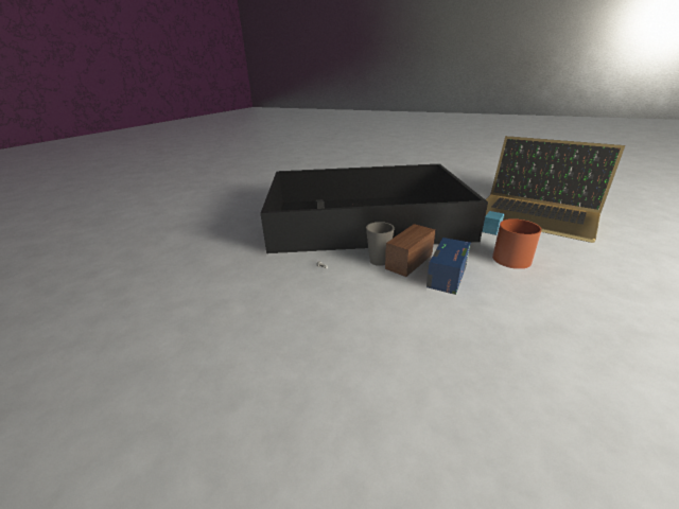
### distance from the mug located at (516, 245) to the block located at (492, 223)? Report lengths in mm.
192

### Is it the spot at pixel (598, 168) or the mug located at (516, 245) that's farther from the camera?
spot at pixel (598, 168)

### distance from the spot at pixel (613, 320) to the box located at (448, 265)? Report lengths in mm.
324

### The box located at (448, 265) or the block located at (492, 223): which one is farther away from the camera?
block

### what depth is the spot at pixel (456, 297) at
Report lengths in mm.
731

